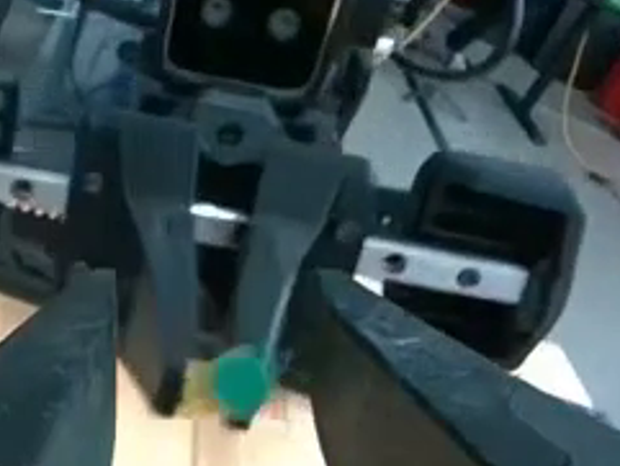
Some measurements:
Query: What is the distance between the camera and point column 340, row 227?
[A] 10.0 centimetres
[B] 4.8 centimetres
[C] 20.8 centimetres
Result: [C]
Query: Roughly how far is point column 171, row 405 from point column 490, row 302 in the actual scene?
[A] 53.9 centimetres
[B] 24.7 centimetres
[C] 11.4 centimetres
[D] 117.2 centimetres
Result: [C]
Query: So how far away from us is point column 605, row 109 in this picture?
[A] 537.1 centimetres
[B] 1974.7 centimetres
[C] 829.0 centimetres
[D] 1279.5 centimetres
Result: [A]
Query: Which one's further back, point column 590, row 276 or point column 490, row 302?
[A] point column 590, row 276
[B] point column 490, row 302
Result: [A]
